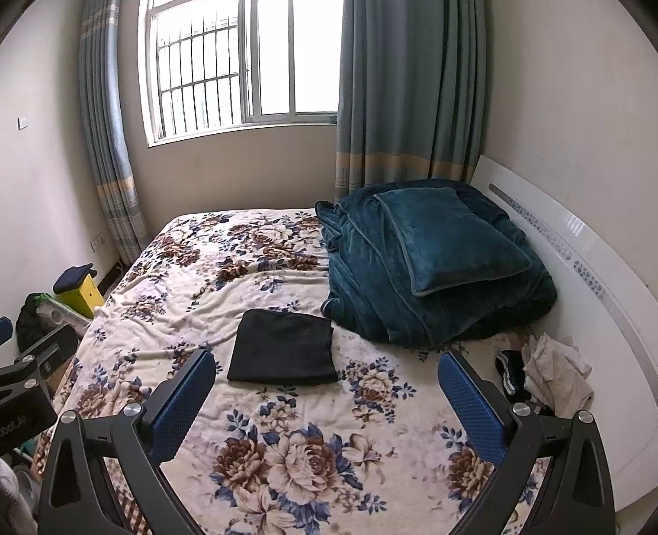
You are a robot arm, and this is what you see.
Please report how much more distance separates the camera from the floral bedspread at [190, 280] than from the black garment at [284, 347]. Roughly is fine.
Approx. 10 inches

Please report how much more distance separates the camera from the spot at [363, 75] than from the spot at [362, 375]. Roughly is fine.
Approx. 17 inches

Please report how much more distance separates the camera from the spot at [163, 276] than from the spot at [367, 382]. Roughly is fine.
Approx. 13 inches

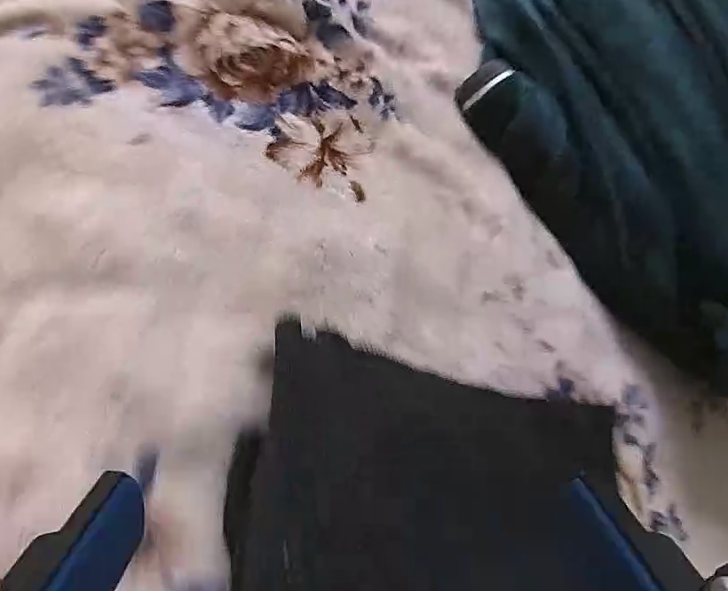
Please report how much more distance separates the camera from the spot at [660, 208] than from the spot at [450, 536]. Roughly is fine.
Approx. 5 inches

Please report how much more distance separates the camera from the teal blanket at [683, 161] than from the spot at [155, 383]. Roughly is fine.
Approx. 7 inches

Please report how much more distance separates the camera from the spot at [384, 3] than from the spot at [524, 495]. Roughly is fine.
Approx. 4 inches

